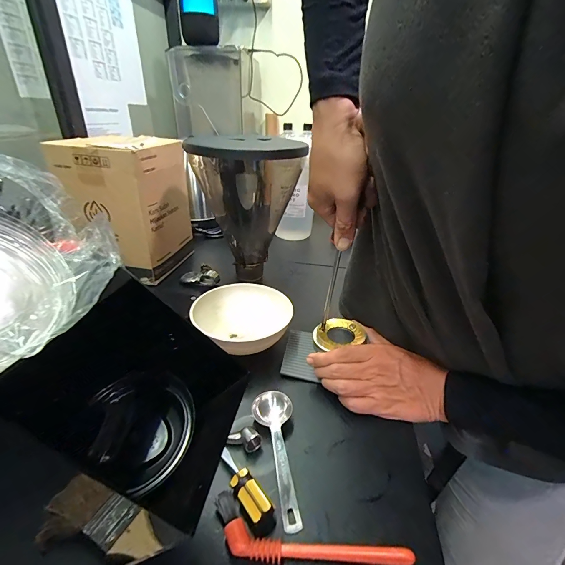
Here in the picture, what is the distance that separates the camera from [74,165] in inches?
20.05

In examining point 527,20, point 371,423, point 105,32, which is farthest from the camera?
point 105,32

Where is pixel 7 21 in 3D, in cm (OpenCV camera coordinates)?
(-45.0, -42.8, 51.2)

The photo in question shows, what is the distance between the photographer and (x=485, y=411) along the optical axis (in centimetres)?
33.2

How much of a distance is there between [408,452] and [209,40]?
1053 millimetres

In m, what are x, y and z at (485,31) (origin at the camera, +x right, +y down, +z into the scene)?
(0.084, -0.104, 0.129)

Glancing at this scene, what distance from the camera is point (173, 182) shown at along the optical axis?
0.61m

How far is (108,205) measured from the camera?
543 millimetres

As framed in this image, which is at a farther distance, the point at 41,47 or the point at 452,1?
the point at 41,47

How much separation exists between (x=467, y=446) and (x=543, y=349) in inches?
8.75

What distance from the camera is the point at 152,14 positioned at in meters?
0.91

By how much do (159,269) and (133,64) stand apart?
649mm

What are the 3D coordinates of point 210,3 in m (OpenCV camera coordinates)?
(-0.185, -0.715, 0.801)

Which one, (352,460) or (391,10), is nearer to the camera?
(391,10)

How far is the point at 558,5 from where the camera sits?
4.31 inches

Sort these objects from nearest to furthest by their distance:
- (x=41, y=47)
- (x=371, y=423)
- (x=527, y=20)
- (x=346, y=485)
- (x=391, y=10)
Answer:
(x=527, y=20), (x=391, y=10), (x=346, y=485), (x=371, y=423), (x=41, y=47)

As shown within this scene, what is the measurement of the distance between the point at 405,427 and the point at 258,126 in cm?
106.5

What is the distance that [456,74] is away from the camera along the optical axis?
0.15 meters

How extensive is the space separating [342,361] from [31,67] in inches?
28.81

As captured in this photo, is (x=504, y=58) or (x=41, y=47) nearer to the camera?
(x=504, y=58)

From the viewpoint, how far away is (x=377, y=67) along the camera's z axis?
188 millimetres

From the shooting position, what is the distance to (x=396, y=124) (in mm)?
194
